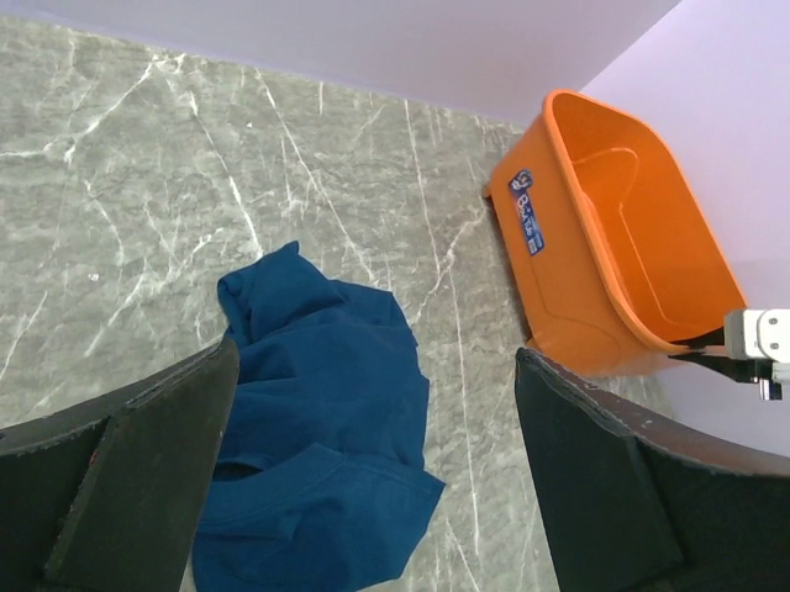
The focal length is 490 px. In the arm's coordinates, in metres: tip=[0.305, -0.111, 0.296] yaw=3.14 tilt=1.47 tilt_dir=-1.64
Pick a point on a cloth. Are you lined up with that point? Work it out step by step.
Cloth: at (322, 502)
Where the gripper would land, going straight down: (178, 498)
Error right in the image ≈ 0.076 m
Error up in the image ≈ -0.006 m
Image right, in the arm's axes = (cos(yaw), sin(yaw)) = (cos(3.14), sin(3.14)) = (-1.000, 0.002)
Image up, in the arm's axes = (-sin(yaw), cos(yaw)) = (-0.002, -1.000)
Move = error right · image right + error up · image up = 0.076 · (-1.000, 0.002) + (-0.006) · (-0.002, -1.000) = (-0.076, 0.006) m
New position = tip + move = (0.305, -0.111) + (-0.076, 0.006) = (0.229, -0.105) m
Distance to move = √((-0.076)² + 0.006²) = 0.076 m
Lined up (within 0.02 m)? 0.076 ≥ 0.02, so no
